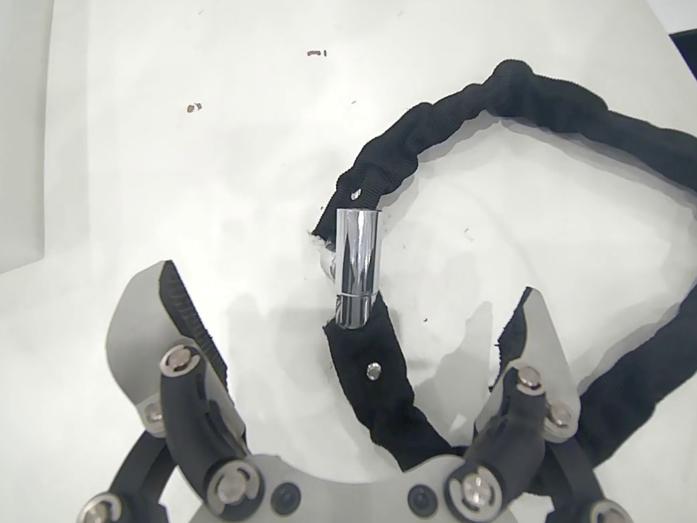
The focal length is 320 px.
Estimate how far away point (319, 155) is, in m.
0.178
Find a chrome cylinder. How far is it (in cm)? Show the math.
Pixel: (355, 268)
Opposite edges: (354, 328), (359, 208)
Size in the image = sqrt((359 - 354)**2 + (328 - 208)**2) = 120 px
Actual size ~ 4.8 cm
Distance from the camera = focal length * actual size / size in the image = 320 * 4.8 / 120 = 12.8 cm
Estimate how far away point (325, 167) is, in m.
0.176
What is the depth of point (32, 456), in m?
0.159
